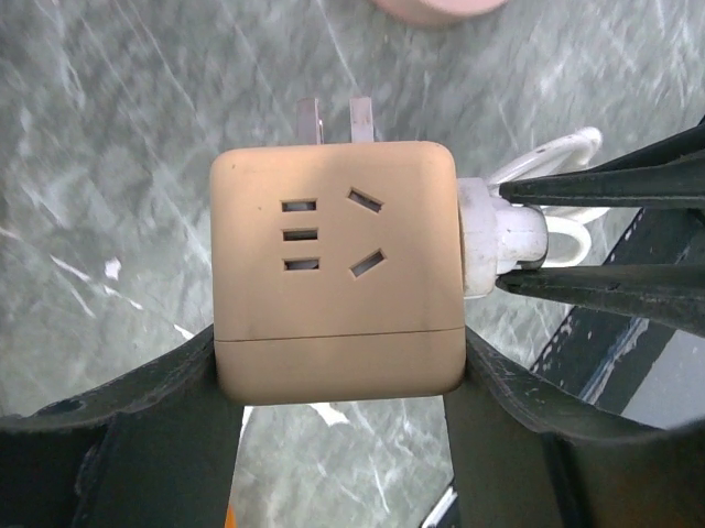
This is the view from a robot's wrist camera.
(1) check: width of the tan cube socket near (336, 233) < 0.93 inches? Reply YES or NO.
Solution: NO
